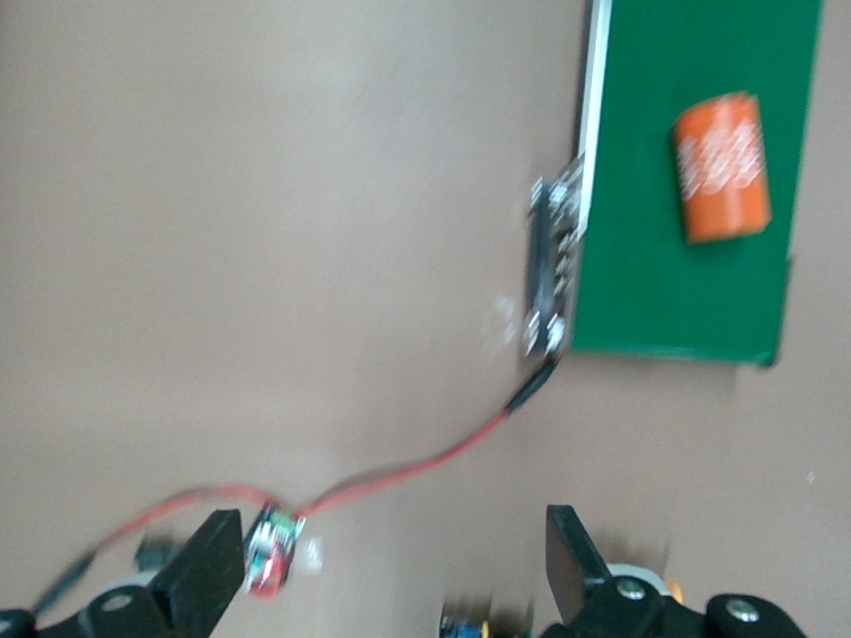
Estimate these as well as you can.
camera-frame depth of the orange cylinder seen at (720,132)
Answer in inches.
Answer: 12.7in
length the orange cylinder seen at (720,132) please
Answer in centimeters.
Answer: 8.8cm
